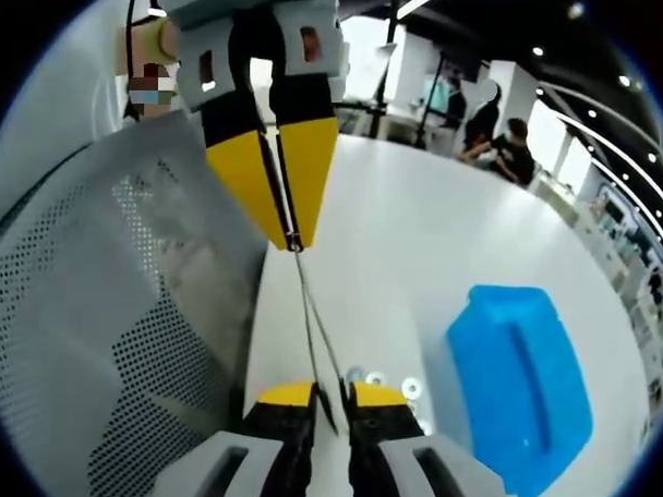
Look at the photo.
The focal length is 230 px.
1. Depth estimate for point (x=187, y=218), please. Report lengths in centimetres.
15.2
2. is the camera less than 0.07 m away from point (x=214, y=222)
No
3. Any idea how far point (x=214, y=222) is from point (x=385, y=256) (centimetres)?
17.4
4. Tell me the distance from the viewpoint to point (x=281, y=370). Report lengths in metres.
0.140
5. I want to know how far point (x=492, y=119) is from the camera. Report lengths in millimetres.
1630
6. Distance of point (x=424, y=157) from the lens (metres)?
0.624
